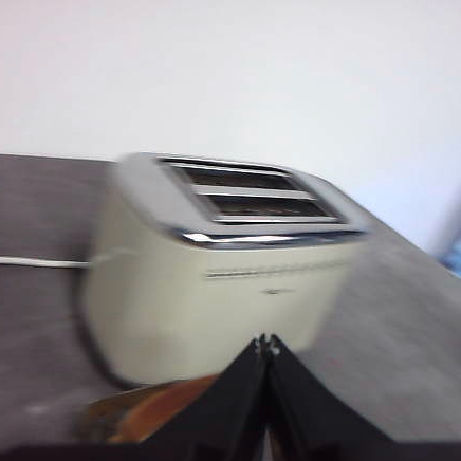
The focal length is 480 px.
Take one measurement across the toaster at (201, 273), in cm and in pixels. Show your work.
Physical size ≈ 24.1 cm
Opposite edges: (91, 263), (338, 287)
Size in the image = √((338 - 91)² + (287 - 263)²) = 248 px
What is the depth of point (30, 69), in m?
0.688
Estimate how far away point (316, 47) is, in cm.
94.4
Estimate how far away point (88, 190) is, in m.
0.719
